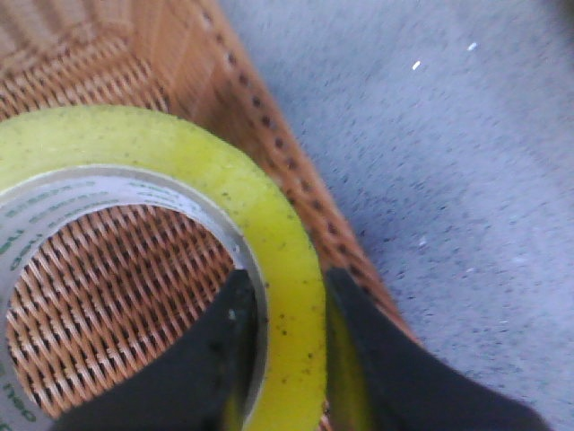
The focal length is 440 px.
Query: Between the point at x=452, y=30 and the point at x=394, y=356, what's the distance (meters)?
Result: 0.281 meters
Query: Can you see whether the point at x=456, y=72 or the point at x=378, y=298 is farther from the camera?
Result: the point at x=456, y=72
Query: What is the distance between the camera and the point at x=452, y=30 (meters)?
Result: 0.300 meters
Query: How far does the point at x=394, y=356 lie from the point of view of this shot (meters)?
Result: 0.073 meters
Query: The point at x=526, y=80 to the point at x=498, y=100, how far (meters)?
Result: 0.025 meters
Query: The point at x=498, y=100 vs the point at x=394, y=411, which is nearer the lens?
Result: the point at x=394, y=411
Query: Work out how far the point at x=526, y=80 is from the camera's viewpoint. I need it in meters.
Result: 0.296 meters
